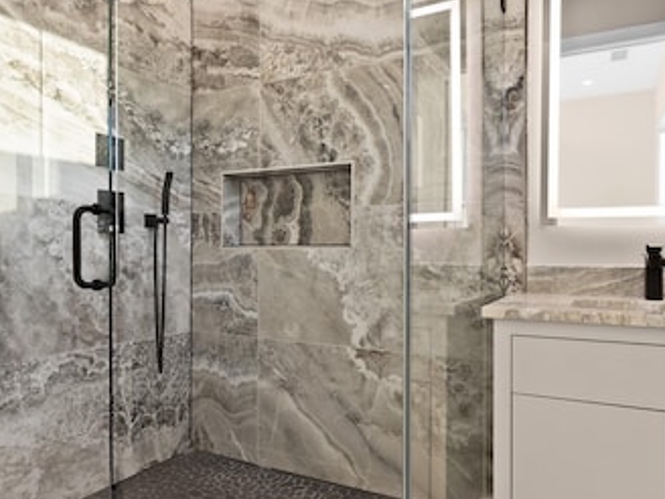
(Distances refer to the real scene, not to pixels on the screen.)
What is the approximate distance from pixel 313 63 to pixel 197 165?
0.65m

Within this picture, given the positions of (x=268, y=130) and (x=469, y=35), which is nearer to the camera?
(x=469, y=35)

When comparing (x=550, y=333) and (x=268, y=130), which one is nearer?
(x=550, y=333)

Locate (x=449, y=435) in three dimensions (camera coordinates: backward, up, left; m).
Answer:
(-1.47, -0.50, -0.32)

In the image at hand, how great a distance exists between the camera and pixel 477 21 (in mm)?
1701

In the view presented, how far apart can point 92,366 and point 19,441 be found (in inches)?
13.1

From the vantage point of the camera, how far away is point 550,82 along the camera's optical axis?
1.94m

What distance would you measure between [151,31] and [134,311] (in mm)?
1032

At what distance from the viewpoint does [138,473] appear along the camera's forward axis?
200 centimetres

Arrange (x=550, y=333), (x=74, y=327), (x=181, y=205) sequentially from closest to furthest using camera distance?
1. (x=550, y=333)
2. (x=74, y=327)
3. (x=181, y=205)

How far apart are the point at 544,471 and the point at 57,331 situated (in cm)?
155

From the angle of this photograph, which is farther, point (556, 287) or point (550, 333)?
point (556, 287)

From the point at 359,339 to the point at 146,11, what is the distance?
146 cm

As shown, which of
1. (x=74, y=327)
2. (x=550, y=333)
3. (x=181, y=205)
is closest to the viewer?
(x=550, y=333)

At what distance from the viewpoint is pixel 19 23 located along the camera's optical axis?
5.95 ft

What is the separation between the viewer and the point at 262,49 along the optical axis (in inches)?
95.6

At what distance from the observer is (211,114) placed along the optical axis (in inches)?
94.2

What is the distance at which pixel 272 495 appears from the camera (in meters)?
2.07

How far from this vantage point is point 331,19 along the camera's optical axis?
227cm

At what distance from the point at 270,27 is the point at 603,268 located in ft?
5.52

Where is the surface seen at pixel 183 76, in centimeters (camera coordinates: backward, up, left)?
(-227, 70, 60)

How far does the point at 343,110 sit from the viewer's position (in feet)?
7.31

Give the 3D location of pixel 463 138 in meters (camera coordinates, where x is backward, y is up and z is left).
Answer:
(-1.57, 0.32, -0.38)
